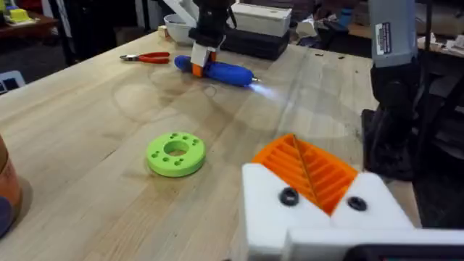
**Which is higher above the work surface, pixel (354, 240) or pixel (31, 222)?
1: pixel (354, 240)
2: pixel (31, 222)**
1

